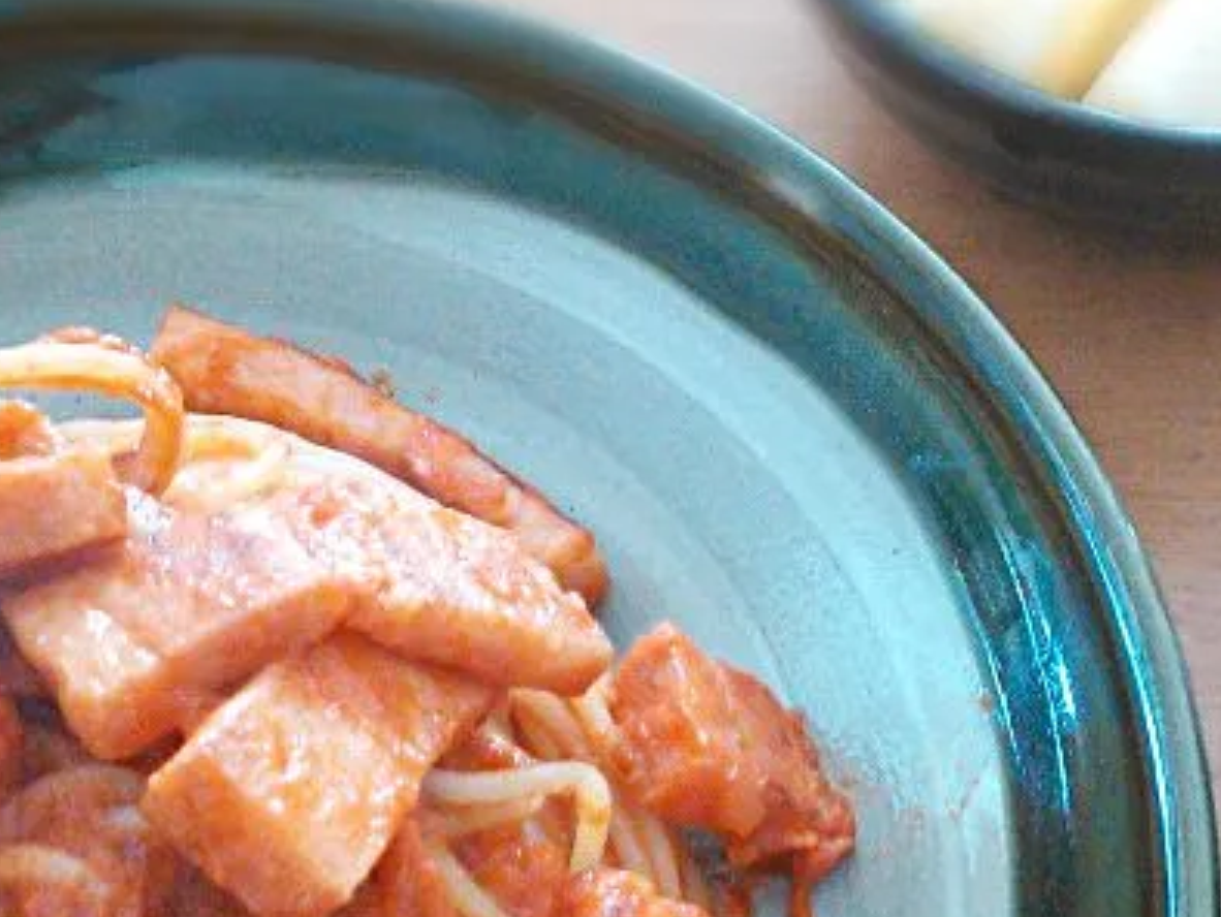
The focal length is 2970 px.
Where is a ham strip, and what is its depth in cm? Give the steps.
Location: (367, 432)
Edges: (159, 323), (602, 556)
Size in the image = sqrt((602 - 159)^2 + (556 - 323)^2) = 501 px
Actual size ≈ 6.1 cm
Depth = focal length * actual size / size in the image = 2970 * 6.1 / 501 = 36.2 cm
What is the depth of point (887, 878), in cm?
35.0
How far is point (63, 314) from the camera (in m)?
0.371
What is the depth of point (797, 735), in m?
0.355
